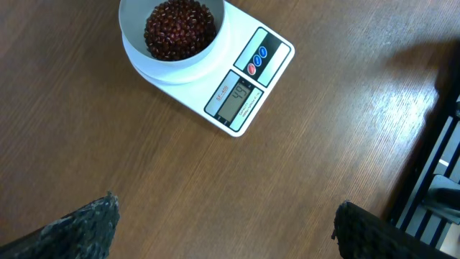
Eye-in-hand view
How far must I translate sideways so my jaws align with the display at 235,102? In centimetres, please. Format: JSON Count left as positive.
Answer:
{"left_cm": -0.7}
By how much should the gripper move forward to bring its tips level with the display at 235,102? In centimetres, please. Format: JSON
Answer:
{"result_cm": 22.8}
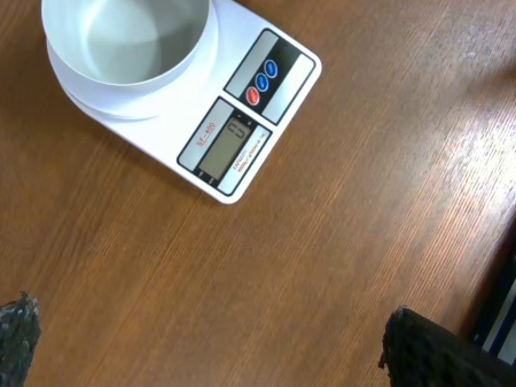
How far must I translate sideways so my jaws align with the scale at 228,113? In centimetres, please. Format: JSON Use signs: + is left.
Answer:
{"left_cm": -1.0}
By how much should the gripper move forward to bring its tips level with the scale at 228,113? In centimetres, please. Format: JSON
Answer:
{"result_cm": 24.3}
